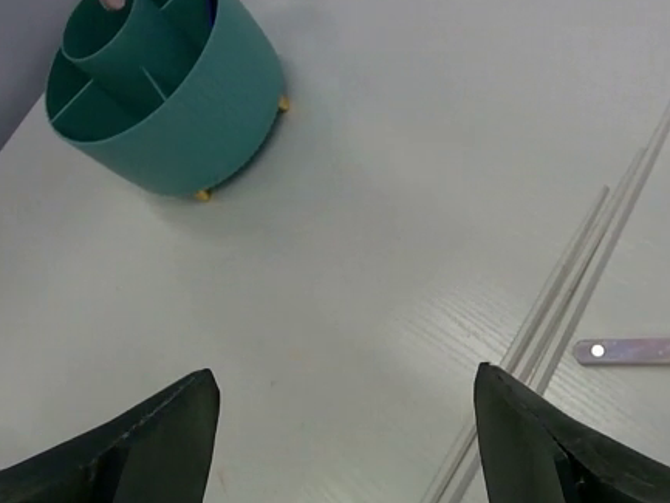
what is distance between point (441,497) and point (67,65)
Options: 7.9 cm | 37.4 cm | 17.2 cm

37.4 cm

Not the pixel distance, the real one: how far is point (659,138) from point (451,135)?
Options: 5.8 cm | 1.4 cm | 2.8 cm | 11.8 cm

11.8 cm

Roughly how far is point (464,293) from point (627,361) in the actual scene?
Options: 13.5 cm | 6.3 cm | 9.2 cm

9.2 cm

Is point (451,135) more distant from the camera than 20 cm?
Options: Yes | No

Yes

